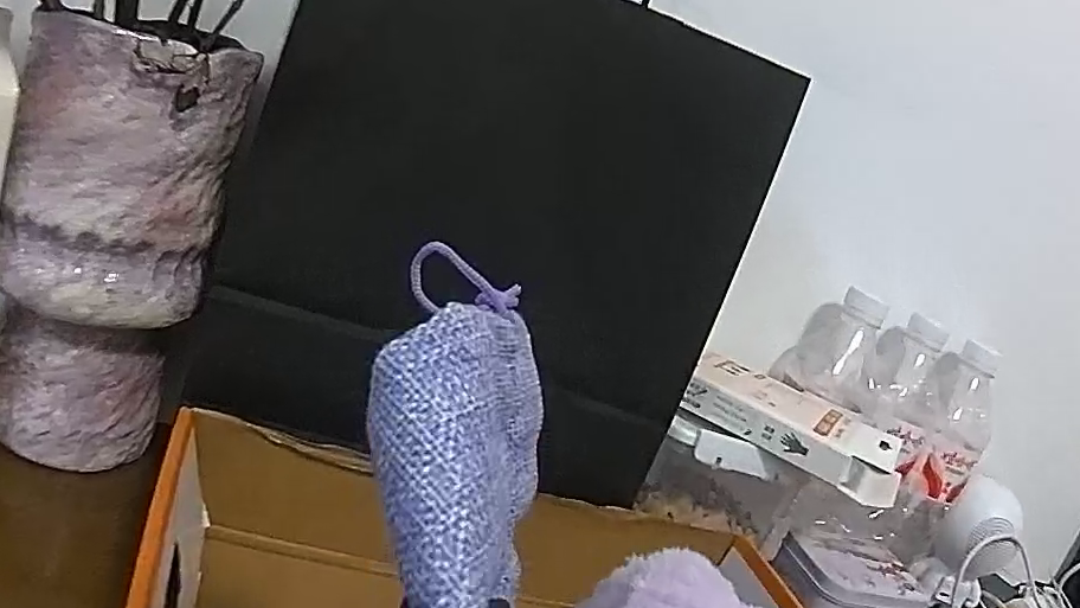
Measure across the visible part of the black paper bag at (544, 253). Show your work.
Physical size ≈ 25.4 cm
Endpoints: (243, 141), (716, 317)
Size in the image = √((716 - 243)² + (317 - 141)²) = 505 px
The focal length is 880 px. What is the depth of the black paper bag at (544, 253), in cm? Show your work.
Distance = focal length × physical size / size in the image = 880 × 25.4 / 505 = 44.3 cm
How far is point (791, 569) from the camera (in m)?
0.548
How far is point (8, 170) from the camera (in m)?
0.385
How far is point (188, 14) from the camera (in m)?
0.367
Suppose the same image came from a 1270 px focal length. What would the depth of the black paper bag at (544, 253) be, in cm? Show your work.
Distance = focal length × physical size / size in the image = 1270 × 25.4 / 505 = 63.9 cm
